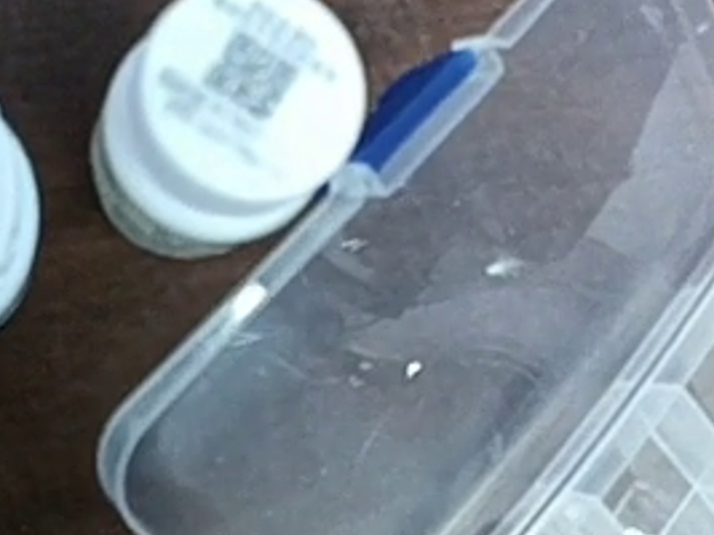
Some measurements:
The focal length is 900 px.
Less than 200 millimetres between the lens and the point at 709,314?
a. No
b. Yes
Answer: b
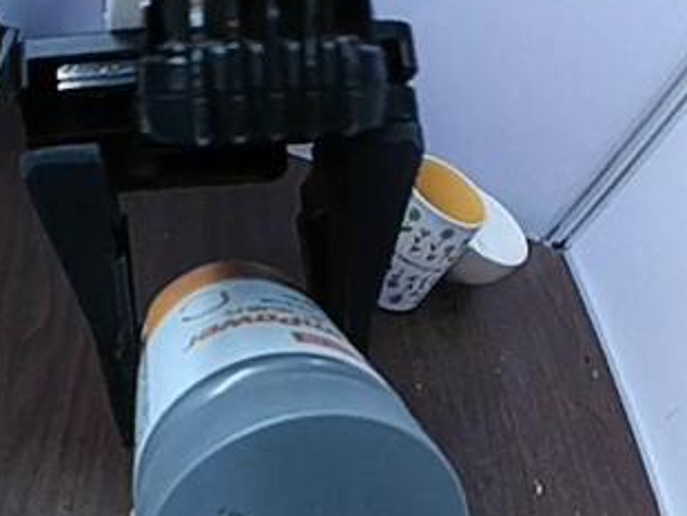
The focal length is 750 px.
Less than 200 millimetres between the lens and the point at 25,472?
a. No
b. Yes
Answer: a
